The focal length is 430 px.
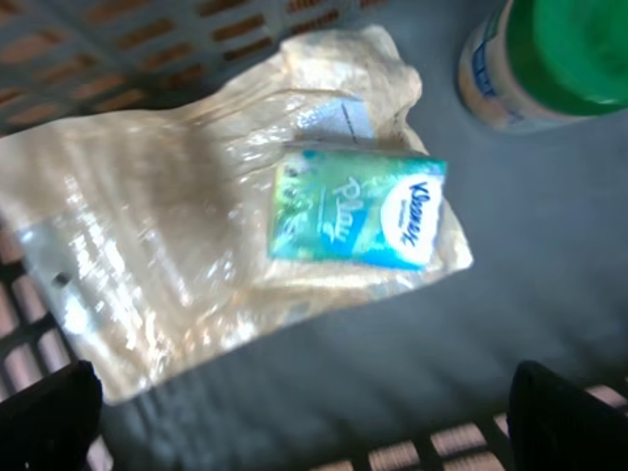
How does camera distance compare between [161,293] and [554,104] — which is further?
[161,293]

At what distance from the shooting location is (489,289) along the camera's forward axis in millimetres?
254

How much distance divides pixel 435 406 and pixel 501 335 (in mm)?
57

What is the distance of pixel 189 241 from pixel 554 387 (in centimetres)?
18.5

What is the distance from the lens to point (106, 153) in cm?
21.2

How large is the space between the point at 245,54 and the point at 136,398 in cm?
21.2

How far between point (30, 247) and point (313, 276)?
150mm

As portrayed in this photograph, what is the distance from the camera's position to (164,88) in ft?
0.71

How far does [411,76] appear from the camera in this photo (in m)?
0.23

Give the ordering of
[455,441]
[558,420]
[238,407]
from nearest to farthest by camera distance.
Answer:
[558,420], [455,441], [238,407]

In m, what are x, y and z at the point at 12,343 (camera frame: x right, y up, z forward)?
(-0.153, -0.055, 0.203)

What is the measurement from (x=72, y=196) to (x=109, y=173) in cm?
2.2

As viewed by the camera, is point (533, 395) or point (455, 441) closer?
point (533, 395)

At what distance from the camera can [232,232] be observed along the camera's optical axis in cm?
22.4

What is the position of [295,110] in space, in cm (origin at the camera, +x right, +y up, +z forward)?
(-1.0, 6.2, 21.3)

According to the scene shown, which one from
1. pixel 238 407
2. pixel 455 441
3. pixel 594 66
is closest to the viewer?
pixel 594 66

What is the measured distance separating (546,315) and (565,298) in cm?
1.5

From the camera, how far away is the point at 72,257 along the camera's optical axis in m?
0.22

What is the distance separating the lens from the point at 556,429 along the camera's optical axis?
2.72 inches

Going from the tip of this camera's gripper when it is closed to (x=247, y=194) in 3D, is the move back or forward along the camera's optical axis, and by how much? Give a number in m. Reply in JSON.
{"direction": "forward", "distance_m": 0.126}

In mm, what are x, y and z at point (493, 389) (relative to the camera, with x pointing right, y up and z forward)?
(36, -31, 87)

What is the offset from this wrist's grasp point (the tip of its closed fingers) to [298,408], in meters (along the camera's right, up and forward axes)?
(-0.002, -0.072, 0.163)

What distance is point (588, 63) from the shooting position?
159mm

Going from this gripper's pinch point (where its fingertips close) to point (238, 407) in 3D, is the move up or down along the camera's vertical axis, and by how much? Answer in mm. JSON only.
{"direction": "down", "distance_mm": 72}

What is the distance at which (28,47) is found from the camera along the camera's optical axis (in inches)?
5.66

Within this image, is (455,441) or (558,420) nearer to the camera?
(558,420)

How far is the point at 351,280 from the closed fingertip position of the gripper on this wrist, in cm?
14.0
